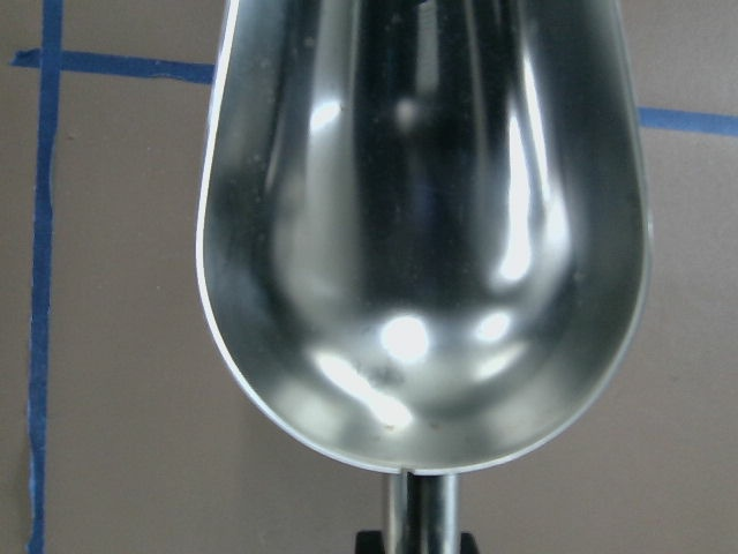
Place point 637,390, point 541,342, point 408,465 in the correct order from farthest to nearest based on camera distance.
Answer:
1. point 637,390
2. point 541,342
3. point 408,465

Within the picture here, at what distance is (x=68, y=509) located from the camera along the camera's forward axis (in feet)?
0.95

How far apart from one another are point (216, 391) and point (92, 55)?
182 millimetres

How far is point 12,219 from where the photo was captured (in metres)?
0.27

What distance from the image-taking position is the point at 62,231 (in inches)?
10.77

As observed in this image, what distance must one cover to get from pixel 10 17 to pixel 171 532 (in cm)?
27.9

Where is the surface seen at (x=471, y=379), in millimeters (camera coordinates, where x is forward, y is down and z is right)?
(147, 29, 28)

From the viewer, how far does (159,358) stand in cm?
28.2

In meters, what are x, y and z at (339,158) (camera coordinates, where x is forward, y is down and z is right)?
(0.163, -0.036, -0.009)

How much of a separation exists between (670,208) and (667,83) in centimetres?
6.5

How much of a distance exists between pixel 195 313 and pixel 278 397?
15.9 centimetres

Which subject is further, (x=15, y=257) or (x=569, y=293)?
(x=15, y=257)

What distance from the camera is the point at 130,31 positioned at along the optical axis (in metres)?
0.27

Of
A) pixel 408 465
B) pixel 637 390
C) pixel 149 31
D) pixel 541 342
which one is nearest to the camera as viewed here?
pixel 408 465

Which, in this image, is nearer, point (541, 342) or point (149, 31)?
point (541, 342)

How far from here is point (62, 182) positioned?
271 mm

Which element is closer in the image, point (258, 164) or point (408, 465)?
point (408, 465)

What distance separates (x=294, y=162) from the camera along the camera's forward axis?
163mm

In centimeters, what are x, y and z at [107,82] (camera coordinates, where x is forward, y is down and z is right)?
(26.7, -9.7, -13.2)

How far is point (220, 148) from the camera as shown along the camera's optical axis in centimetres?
15.6

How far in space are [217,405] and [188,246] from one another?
8.6 centimetres

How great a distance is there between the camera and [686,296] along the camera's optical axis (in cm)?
28.9

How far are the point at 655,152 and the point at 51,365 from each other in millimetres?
338
